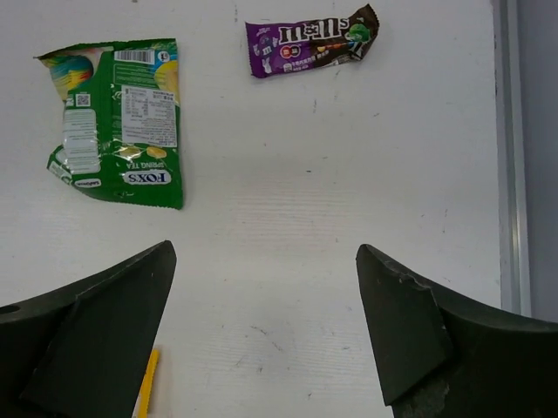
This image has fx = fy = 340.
In the gripper's forward direction, the gap from the tips to the packet seen at 117,154 measures 6.2 inches.
The arm's lateral step to align the jaws with the packet seen at 117,154 is 5.7 inches to the left.
